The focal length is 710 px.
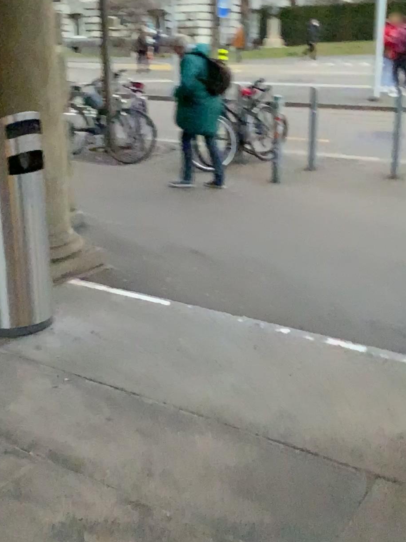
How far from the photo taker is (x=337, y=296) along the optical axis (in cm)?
427

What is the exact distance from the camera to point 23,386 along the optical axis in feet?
9.43

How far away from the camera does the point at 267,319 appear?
3961 millimetres

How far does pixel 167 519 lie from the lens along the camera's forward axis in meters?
2.09

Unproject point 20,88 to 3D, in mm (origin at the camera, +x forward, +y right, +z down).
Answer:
(3803, -998, -996)

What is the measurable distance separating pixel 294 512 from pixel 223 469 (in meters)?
0.30

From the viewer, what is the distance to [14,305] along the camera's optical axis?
3.36 metres

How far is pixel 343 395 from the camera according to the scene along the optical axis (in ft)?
9.14

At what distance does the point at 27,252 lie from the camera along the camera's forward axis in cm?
333

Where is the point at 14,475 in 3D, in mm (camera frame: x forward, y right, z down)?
(2293, -612, 663)

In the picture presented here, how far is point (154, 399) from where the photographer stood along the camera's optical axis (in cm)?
277

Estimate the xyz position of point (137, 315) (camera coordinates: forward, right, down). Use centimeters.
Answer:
(357, -33, 23)

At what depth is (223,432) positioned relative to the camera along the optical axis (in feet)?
8.33
